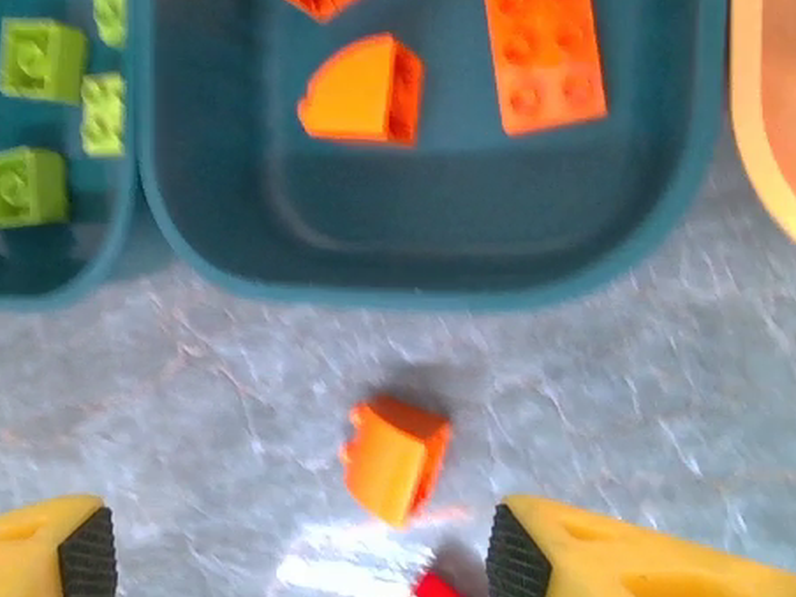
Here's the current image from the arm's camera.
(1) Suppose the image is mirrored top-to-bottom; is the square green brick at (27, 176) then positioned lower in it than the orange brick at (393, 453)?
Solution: yes
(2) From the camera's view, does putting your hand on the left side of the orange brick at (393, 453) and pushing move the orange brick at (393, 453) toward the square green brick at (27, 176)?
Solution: no
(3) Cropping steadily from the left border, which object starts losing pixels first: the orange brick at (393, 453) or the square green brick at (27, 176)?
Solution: the square green brick
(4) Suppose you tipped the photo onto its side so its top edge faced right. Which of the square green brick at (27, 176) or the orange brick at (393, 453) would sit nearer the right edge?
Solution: the square green brick
